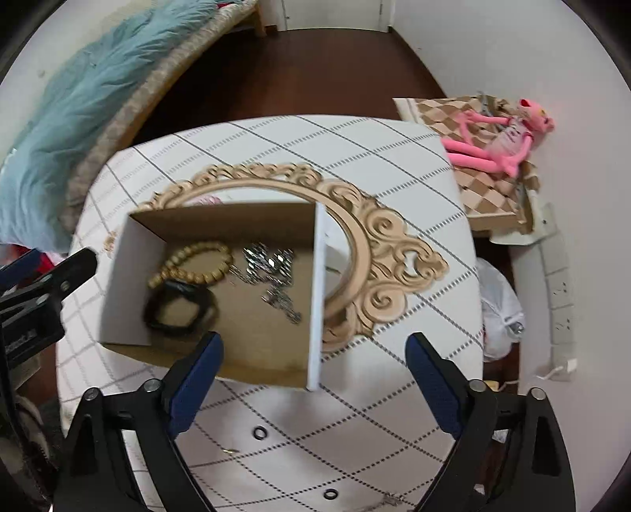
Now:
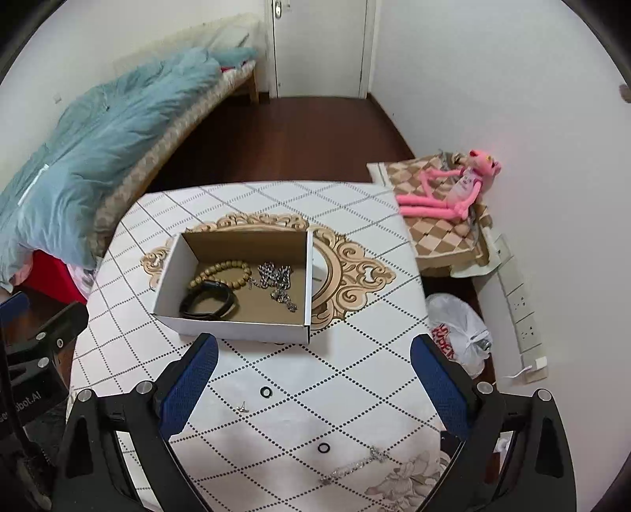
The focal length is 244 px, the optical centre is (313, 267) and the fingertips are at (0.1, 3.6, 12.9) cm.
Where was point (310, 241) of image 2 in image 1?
[322, 212]
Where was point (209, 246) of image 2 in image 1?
[173, 224]
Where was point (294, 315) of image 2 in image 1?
[297, 330]
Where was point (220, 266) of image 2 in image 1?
[190, 250]
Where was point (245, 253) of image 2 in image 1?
[225, 230]
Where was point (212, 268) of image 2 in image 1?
[181, 254]
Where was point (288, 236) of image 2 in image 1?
[287, 208]
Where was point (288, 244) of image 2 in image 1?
[288, 218]
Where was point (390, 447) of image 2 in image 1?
[408, 492]
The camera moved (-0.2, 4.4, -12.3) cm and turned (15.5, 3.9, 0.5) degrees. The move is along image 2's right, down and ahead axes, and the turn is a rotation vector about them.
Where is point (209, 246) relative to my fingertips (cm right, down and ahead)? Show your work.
Same point in image 1: (173, 224)
Lens distortion: too large to triangulate
Depth by eye ≈ 31.0 cm
Right of the camera ≈ -14.2 cm
Down from the camera ≈ -2.9 cm
Offset = (right, down, depth) − fingertips = (-14.2, -2.9, 31.0) − (0.1, 3.6, 12.9) = (-14.3, -6.5, 18.1) cm
Would the fingertips close on that exact spot? no
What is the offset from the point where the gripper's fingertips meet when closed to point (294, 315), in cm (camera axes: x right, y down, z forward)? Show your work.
Same point in image 1: (297, 330)
Lens distortion: small
Without the rotation = (297, 330) rotated by (-15.5, -3.9, -0.5) degrees = (278, 409)
Disparity in y = 409 − 315 = 94 px
Pixels from centre = 409 − 267 = 142 px
Depth = (focal length × move down − pixels from centre × move ahead) / disparity = (244 × 4.4 − 142 × (-12.3)) / 94 = (1073.6 − (-1746.6)) / 94 = 2820.2 / 94 = 30.0 cm
Right of the camera = (x − centre x) × depth / focal length = (294 − 313) × 30.0 / 244 = -2.3 cm
Down from the camera = (y − centre y) × depth / focal length = (315 − 267) × 30.0 / 244 = 5.9 cm
Offset = (right, down, depth) − fingertips = (-2.3, 5.9, 30.0) − (0.1, 3.6, 12.9) = (-2.4, 2.3, 17.1) cm
Would the fingertips close on that exact spot? no
